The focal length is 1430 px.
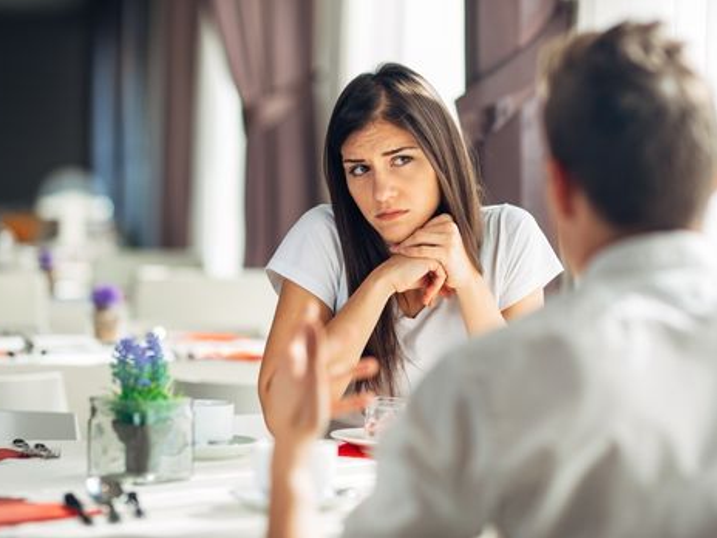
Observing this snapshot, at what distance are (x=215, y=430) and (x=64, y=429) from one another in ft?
1.59

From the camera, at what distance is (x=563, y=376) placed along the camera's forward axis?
1192 millimetres

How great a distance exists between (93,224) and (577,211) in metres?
9.87

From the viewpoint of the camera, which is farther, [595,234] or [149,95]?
[149,95]

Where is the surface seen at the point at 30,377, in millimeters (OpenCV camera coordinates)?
(-715, 237, 3116)

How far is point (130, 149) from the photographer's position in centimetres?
1189

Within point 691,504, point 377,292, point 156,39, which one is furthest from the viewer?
point 156,39

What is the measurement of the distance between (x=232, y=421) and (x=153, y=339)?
37 cm

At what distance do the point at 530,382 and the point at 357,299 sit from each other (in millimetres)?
1411

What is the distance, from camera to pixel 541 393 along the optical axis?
1.19 m

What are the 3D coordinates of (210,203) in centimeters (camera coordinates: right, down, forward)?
(-91, -40, 877)

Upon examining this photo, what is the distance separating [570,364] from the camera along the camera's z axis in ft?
3.91

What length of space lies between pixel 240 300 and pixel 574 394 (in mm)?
4069

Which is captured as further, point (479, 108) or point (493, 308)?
point (479, 108)

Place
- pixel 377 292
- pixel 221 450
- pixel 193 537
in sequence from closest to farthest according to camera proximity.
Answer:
pixel 193 537
pixel 221 450
pixel 377 292

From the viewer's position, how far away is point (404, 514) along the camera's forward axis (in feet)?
4.08

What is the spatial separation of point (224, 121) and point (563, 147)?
748cm

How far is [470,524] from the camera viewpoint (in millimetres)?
1253

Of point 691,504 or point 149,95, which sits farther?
point 149,95

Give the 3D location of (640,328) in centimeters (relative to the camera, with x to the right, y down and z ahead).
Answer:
(24, 5, 121)

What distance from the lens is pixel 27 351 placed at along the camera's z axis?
385cm

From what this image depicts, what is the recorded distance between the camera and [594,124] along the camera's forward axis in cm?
127

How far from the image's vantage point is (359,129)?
268 centimetres
